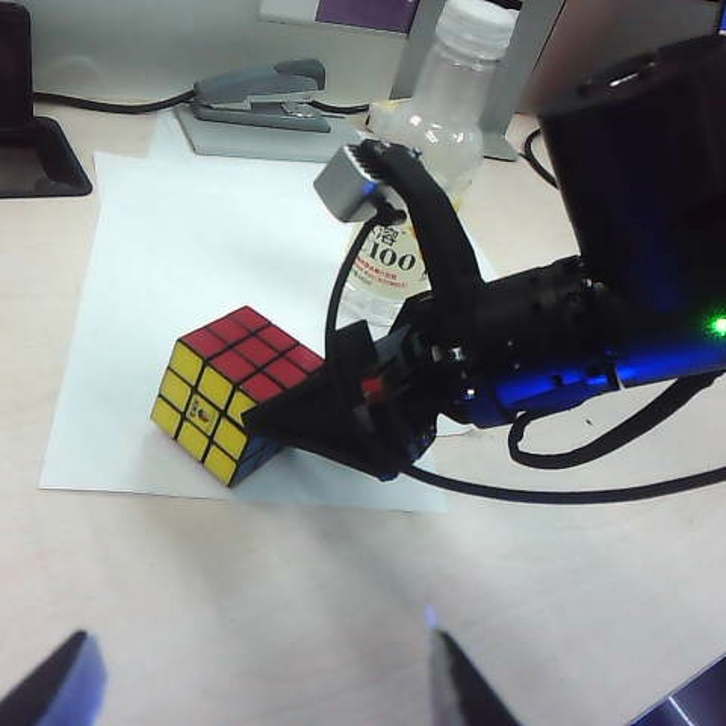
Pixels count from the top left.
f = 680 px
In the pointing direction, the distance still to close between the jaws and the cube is 0.225 metres.
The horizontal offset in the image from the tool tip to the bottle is 0.070 metres to the right.
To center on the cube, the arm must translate left.
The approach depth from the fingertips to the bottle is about 0.356 metres.
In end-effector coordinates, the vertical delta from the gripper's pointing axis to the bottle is 0.009 metres up.
